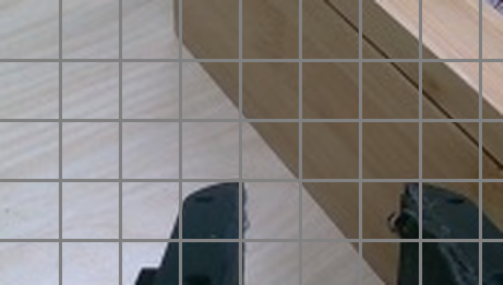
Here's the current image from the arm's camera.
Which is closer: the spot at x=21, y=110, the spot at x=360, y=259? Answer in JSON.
{"estimate": "spot at x=360, y=259"}
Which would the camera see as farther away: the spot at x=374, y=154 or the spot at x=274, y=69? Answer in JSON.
{"estimate": "spot at x=274, y=69"}
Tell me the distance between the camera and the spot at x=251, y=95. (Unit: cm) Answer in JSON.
{"estimate_cm": 22.9}
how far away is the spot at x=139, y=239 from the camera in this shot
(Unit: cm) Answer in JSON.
{"estimate_cm": 20.7}
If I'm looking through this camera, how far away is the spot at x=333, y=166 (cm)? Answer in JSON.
{"estimate_cm": 19.8}
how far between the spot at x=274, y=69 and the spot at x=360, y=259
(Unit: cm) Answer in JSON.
{"estimate_cm": 6.8}
